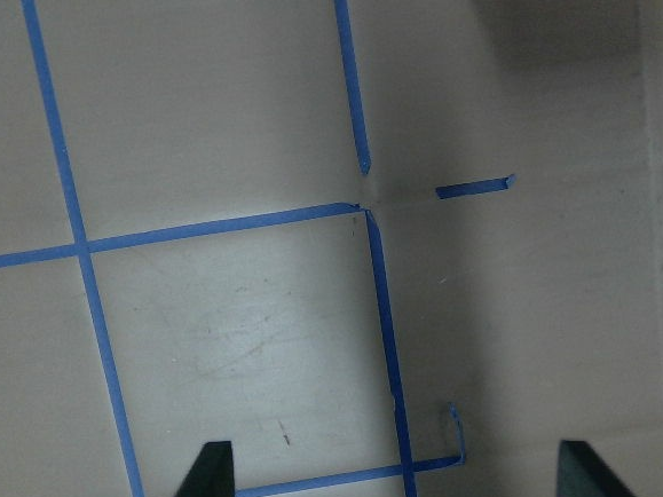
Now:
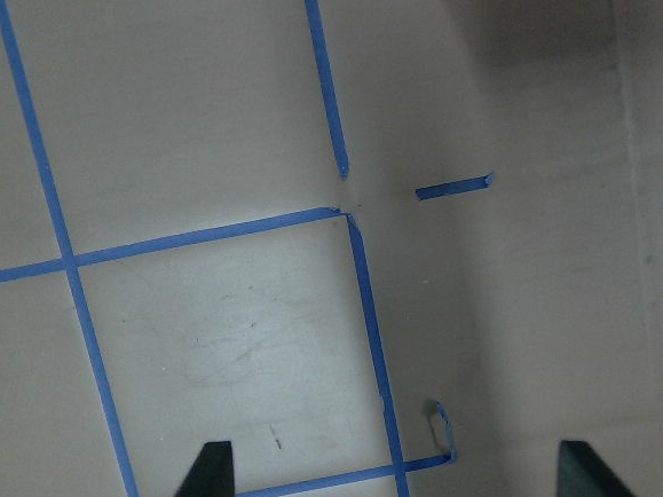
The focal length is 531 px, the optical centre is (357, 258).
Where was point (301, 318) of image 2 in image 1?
[316, 314]
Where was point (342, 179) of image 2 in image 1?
[363, 175]
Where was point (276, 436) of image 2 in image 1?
[285, 432]
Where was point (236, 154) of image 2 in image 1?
[257, 145]
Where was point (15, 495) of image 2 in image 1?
[15, 484]
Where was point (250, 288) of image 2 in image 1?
[265, 281]
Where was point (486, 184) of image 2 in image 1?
[506, 186]
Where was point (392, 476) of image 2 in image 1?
[400, 476]
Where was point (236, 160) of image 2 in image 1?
[257, 152]
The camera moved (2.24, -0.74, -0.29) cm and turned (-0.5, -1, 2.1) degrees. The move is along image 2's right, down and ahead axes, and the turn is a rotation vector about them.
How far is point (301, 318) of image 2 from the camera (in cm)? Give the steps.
Match in image 1: (316, 314)
Lens distortion: small
Without the rotation = (316, 314) rotated by (0.5, 1, -2.1) degrees = (327, 311)
Disparity in x = 327 − 301 = 26 px
Pixels from centre = 327 − 357 = -30 px
Depth = (focal length × move right − pixels from centre × move ahead) / disparity = (531 × 2.24 − (-30) × (-0.29)) / 26 = (1189.44 − 8.7) / 26 = 1180.74 / 26 = 45.4 cm
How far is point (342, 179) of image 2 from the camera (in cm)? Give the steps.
Match in image 1: (363, 175)
Lens distortion: small
Without the rotation = (363, 175) rotated by (0.5, 1, -2.1) degrees = (369, 170)
Disparity in x = 369 − 342 = 27 px
Pixels from centre = 369 − 357 = 12 px
Depth = (focal length × move right − pixels from centre × move ahead) / disparity = (531 × 2.24 − 12 × (-0.29)) / 27 = (1189.44 − (-3.48)) / 27 = 1192.92 / 27 = 44.2 cm
